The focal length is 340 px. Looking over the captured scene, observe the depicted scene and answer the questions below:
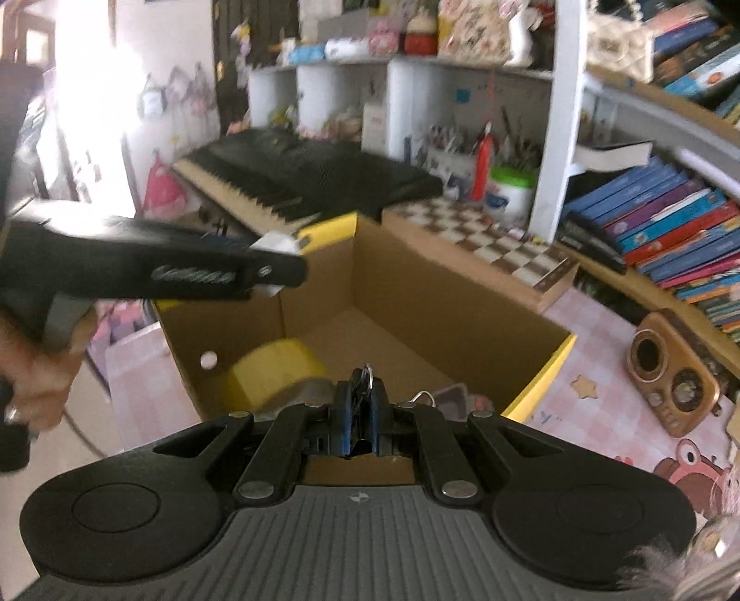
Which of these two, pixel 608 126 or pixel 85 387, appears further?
pixel 85 387

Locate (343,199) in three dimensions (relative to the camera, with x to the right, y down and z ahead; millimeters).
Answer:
(-23, -190, 587)

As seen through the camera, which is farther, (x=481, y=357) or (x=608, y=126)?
(x=608, y=126)

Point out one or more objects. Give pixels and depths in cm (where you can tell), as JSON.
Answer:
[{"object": "brown phone case", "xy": [673, 375]}, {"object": "yellow tape roll", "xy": [277, 370], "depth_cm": 22.7}, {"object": "charger", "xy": [277, 243]}, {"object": "pink tablecloth", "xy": [601, 351], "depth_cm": 34.5}, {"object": "metal key ring", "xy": [367, 372]}]

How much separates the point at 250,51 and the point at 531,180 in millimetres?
1692

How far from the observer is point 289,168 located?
0.738 m

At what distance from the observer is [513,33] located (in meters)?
0.337

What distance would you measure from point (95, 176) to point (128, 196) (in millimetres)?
316

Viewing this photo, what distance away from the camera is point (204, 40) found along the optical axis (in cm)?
166.6

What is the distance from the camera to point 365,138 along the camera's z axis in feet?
2.704

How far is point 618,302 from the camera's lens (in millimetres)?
432

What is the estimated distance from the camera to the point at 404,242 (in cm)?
30.0

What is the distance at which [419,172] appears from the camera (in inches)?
24.84

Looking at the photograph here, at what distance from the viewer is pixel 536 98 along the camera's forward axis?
59.0 centimetres

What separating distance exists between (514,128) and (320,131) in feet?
1.925

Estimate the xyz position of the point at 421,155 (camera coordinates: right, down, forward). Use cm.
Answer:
(15.6, -36.5, 76.6)

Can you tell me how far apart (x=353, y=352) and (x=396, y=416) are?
0.256 meters

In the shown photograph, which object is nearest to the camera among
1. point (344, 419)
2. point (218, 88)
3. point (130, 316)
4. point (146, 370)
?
point (344, 419)
